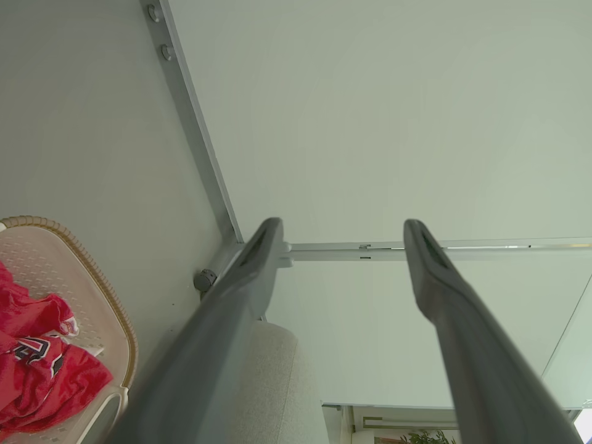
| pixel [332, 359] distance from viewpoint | 133.5 cm |
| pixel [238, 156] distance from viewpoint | 84.8 cm |
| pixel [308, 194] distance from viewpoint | 87.5 cm |
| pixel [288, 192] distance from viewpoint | 88.5 cm |
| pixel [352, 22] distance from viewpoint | 60.6 cm |
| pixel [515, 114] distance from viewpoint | 63.1 cm |
